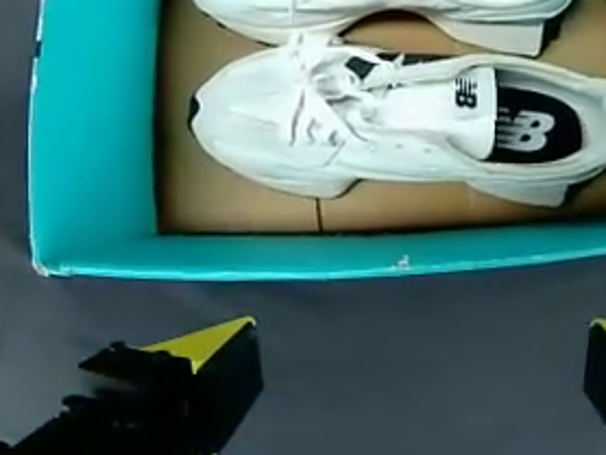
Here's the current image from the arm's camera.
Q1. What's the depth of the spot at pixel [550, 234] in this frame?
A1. 23.2 centimetres

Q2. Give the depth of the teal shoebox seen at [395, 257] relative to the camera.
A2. 20.5 centimetres

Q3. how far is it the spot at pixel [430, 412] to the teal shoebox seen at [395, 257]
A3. 20.8 centimetres

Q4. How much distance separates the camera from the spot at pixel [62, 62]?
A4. 24.6 centimetres

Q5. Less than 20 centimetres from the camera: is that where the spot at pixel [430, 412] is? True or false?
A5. false

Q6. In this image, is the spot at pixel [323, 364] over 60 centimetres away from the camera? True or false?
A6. false

